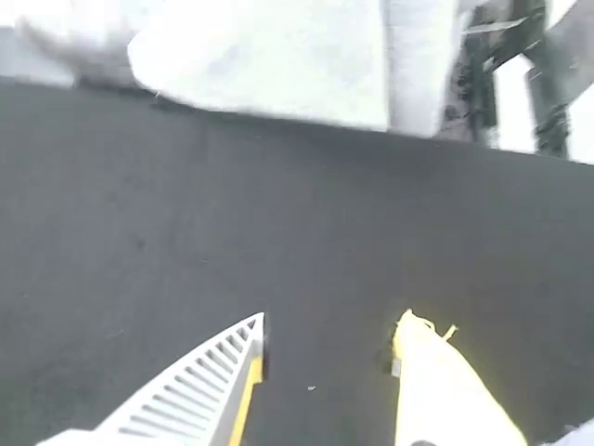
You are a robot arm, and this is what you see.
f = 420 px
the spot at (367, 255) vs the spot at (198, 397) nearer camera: The spot at (198, 397)
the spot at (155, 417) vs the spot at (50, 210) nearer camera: The spot at (155, 417)
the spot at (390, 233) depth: 32 centimetres
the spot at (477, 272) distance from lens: 31 centimetres
